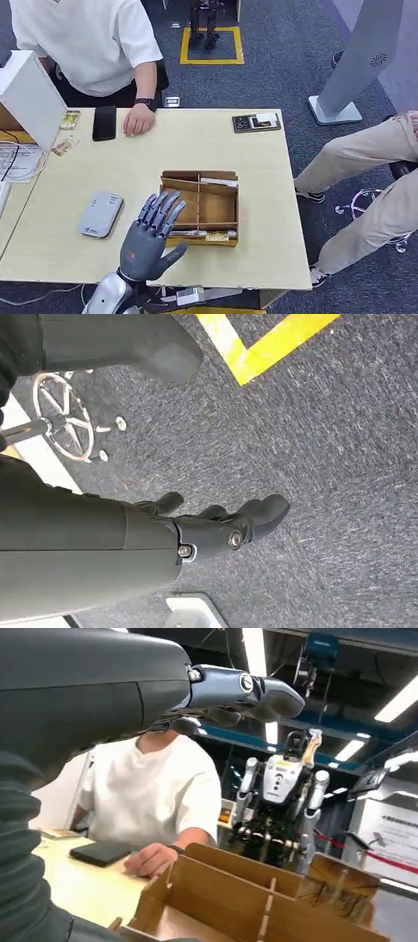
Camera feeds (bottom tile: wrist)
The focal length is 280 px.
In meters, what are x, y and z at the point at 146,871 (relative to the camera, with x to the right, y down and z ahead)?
(-0.118, 0.164, 0.551)

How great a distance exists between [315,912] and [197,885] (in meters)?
0.108

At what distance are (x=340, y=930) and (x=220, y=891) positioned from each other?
0.346 feet

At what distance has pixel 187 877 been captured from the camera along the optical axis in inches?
10.92

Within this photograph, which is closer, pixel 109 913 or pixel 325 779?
pixel 109 913

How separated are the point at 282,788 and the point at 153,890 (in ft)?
6.143

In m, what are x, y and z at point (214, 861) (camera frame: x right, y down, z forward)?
(0.006, 0.078, 0.291)

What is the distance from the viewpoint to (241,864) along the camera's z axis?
0.924 ft

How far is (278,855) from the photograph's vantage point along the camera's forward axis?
2081mm

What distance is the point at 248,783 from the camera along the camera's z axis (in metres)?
2.244

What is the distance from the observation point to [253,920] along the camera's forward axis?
252mm

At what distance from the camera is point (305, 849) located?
6.542 ft

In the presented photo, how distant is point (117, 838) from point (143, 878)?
1.325ft

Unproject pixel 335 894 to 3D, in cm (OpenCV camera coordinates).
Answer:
(10.2, 8.9, 22.4)

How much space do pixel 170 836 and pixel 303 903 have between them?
70.2 centimetres

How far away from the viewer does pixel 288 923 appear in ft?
0.787

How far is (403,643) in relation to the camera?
6.353 feet

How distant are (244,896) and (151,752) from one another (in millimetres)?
794

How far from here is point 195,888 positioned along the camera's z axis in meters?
0.273
